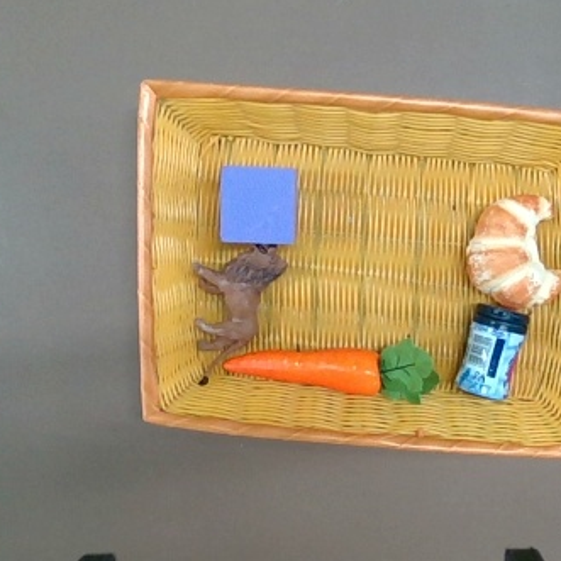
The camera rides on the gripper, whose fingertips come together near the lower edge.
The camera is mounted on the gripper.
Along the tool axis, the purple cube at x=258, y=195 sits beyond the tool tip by 37 cm.
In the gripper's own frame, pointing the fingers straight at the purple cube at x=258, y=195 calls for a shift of 7 cm to the left and 12 cm up.
